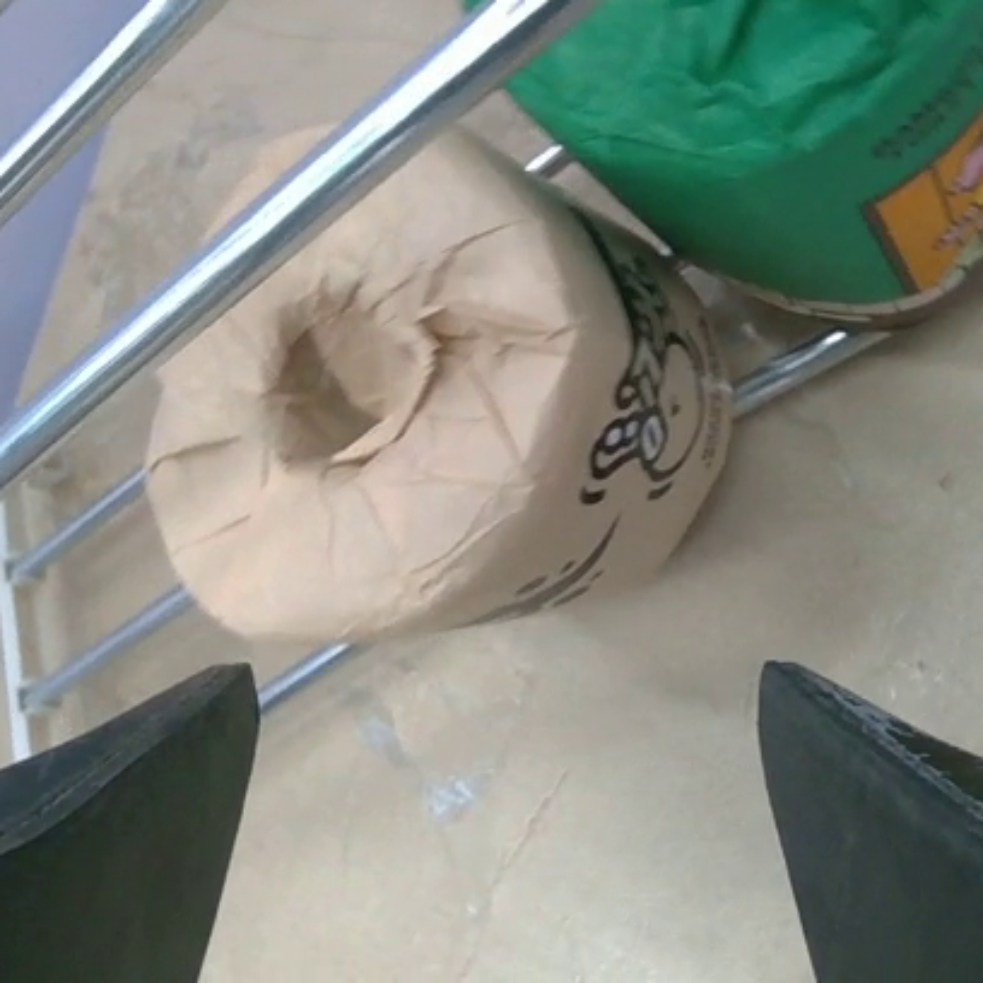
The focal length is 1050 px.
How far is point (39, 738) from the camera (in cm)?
41.8
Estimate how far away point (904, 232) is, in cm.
20.9
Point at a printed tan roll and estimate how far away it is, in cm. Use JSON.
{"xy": [442, 434], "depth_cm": 19.9}
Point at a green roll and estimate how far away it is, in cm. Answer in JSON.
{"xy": [813, 90], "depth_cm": 16.3}
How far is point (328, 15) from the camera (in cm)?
46.5
